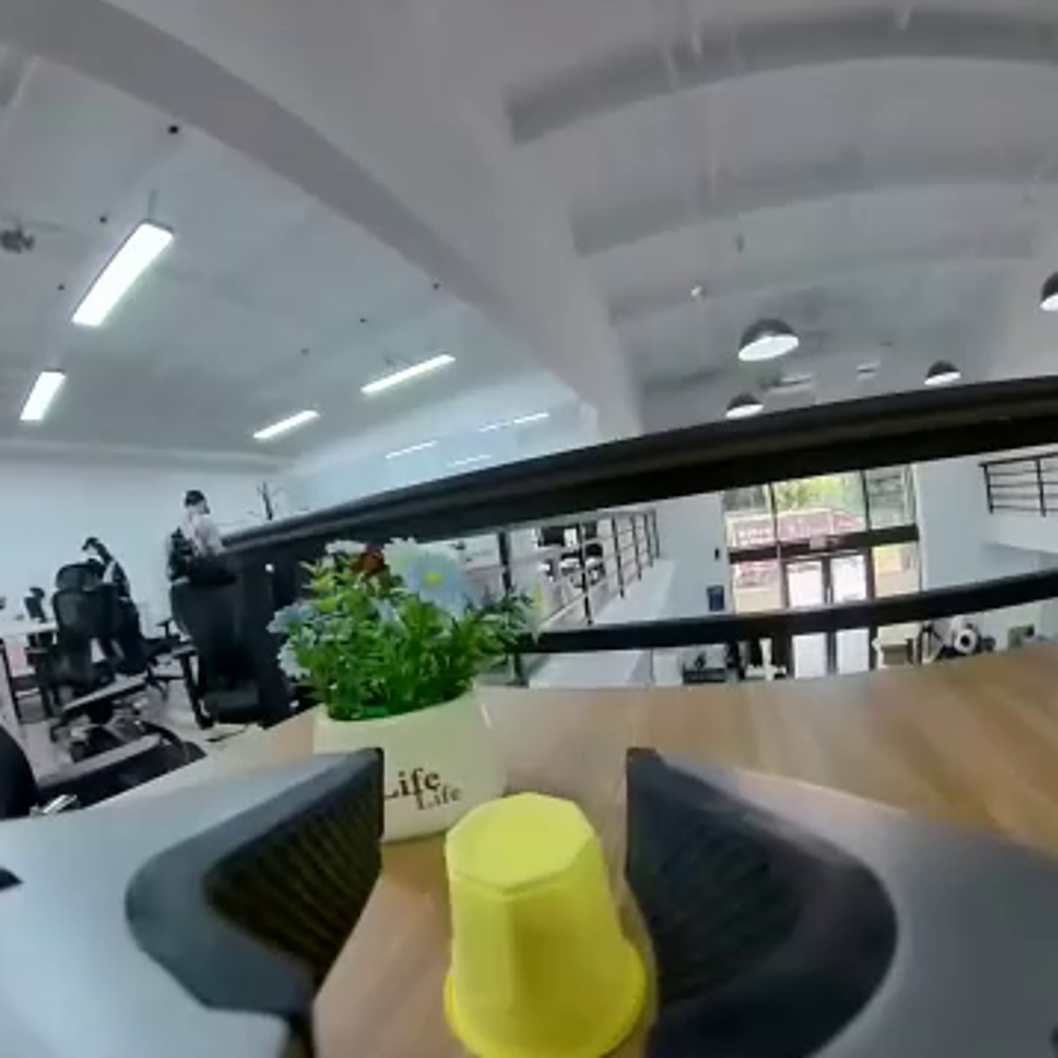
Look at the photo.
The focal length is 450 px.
Question: Let me know whether the plant at (394, 633) exceeds 8 inches in width. Answer yes or no.
Answer: no

